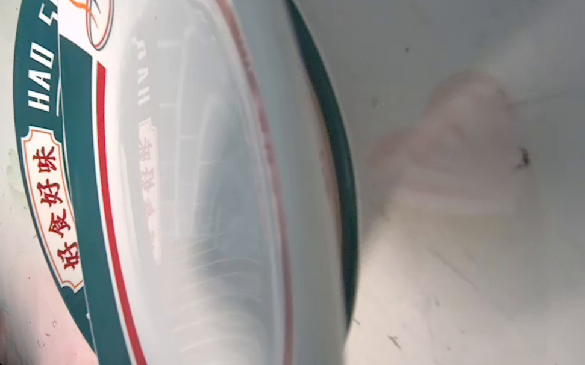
- What's the distance to the spot at column 335, row 9 from the camera position (cm)? Number only.
= 11.9
- I wonder if the spot at column 372, row 40 is further away from the camera than the spot at column 134, row 273. Return a boolean.
= False
- Need depth of the spot at column 417, row 343 from the camera. Report lengths in cm. Number only.
= 13.0
- Which is the far one, the spot at column 570, row 114 or the spot at column 425, row 345?
= spot at column 425, row 345
- how far away is the spot at column 91, row 180 from the camera in this shot
Report lengths in cm. Number only.
= 18.0
- Roughly how far is the spot at column 335, row 9 from the spot at column 134, row 273 in the actual scene (cm)? Number only.
= 13.2
